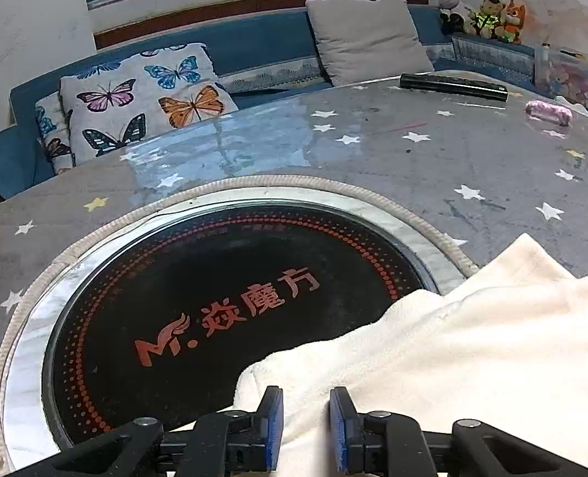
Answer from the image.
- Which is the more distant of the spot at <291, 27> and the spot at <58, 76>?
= spot at <291, 27>
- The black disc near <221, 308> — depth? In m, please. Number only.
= 0.23
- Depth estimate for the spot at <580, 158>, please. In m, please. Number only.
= 0.36
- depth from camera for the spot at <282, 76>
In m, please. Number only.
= 1.80
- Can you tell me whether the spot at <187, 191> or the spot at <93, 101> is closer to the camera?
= spot at <187, 191>
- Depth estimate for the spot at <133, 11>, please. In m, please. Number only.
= 1.86
